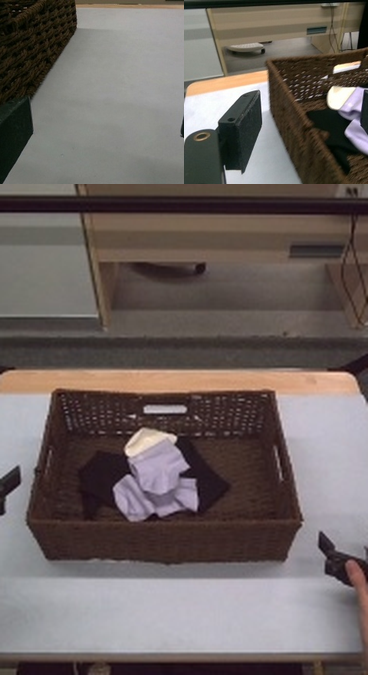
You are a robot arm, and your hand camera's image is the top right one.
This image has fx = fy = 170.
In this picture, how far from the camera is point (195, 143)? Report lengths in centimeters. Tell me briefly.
Point (195, 143) appears at a camera distance of 6.5 centimeters.
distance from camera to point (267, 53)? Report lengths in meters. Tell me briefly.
Measured from the camera, point (267, 53) is 2.081 meters away.
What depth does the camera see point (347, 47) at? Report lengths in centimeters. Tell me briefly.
From the viewpoint of this photo, point (347, 47) is 195.6 centimeters away.
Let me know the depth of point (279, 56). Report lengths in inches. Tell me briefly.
Along the camera's viewing axis, point (279, 56) is 79.5 inches out.
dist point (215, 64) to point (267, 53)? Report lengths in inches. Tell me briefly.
Measured in 3D, the distance from point (215, 64) to point (267, 53) is 29.6 inches.
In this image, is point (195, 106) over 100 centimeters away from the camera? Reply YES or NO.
NO
